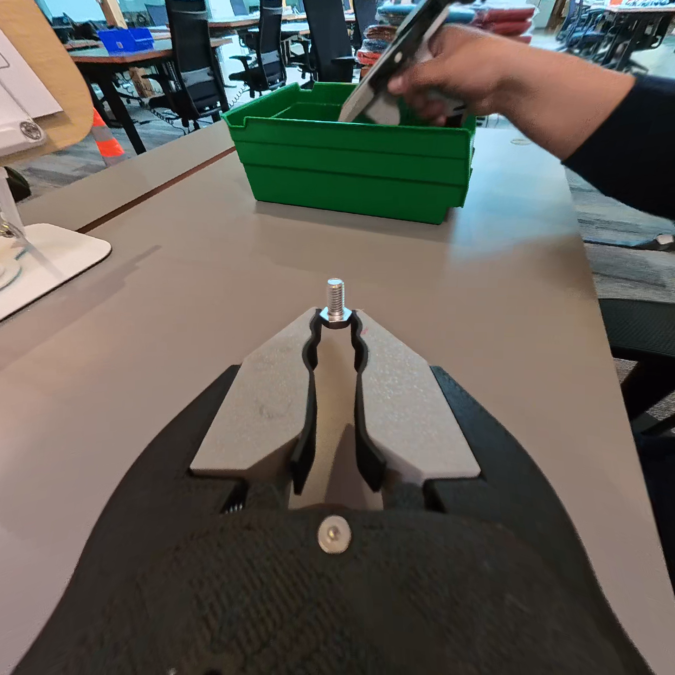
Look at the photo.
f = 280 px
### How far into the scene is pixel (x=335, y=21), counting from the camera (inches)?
70.3

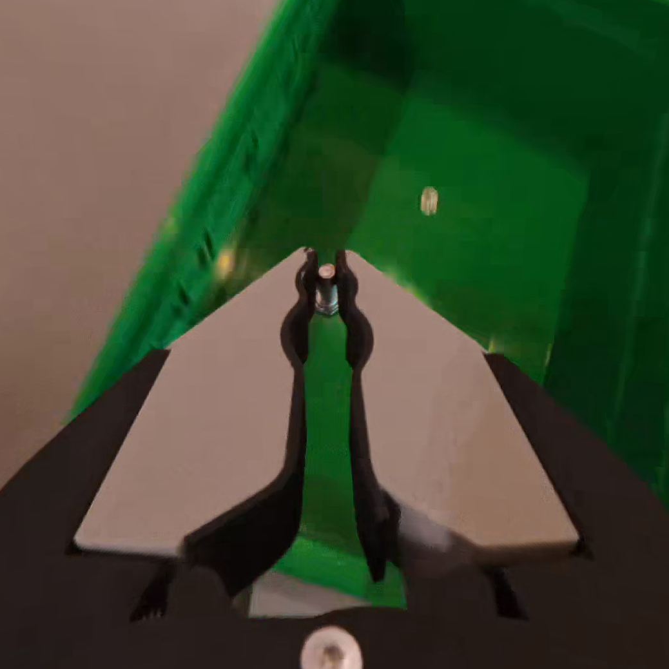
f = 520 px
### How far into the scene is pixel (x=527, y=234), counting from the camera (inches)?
12.2

